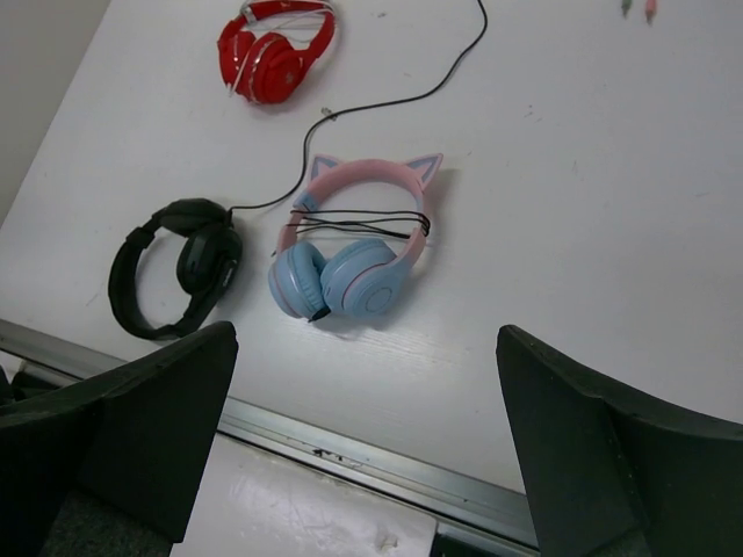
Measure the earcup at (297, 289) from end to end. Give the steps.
Real span ≈ 7.8 cm
Opposite edges: (297, 244), (297, 317)
Span in the image = 317 - 244 = 73 px
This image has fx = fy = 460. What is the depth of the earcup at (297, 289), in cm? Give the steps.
Depth = focal length * real span / span in the image = 460 * 7.8 / 73 = 49.2 cm
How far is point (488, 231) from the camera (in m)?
0.50
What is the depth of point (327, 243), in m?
0.55
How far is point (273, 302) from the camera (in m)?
0.55
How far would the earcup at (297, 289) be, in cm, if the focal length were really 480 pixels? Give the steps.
Depth = focal length * real span / span in the image = 480 * 7.8 / 73 = 51.3 cm
